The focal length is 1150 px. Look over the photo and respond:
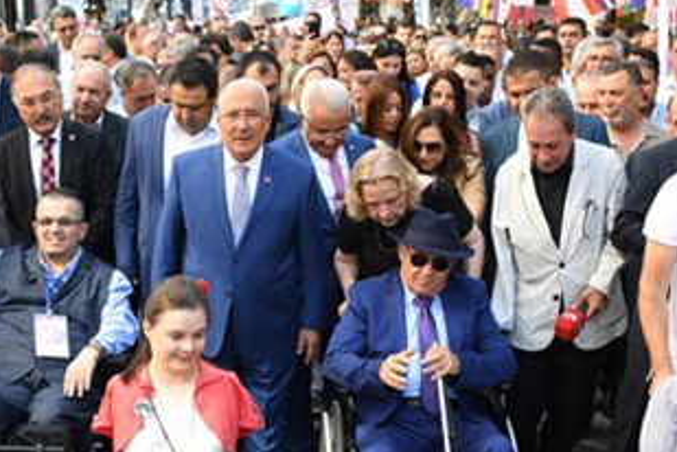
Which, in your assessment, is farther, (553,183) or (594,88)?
(594,88)

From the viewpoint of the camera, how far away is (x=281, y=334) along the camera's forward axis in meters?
5.12

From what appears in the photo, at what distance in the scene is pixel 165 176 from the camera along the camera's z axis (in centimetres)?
552

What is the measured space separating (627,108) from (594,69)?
3.51 feet

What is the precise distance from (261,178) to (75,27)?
6.58 metres

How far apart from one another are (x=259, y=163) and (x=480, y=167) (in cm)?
108

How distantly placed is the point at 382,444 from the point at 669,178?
1.61 metres

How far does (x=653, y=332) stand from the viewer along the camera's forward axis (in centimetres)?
422

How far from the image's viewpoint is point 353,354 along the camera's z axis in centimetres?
443

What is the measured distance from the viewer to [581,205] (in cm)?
496

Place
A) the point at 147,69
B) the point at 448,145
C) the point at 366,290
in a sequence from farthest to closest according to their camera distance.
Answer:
the point at 147,69, the point at 448,145, the point at 366,290

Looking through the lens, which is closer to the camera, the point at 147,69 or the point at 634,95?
the point at 634,95

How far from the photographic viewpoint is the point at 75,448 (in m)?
4.37

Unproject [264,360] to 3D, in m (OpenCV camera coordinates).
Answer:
(-0.33, 0.60, 5.11)

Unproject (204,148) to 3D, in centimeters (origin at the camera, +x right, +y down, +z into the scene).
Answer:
(-60, -34, 513)

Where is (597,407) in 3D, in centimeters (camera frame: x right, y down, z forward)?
(153, 108, 689)

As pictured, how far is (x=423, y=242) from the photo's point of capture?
439cm

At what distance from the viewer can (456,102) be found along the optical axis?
6.39m

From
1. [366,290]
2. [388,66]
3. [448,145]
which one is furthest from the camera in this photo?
[388,66]

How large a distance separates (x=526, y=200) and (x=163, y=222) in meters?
1.60

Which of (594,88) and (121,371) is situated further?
(594,88)

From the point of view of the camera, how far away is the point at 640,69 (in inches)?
252

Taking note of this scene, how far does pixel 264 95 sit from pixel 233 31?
28.3 ft
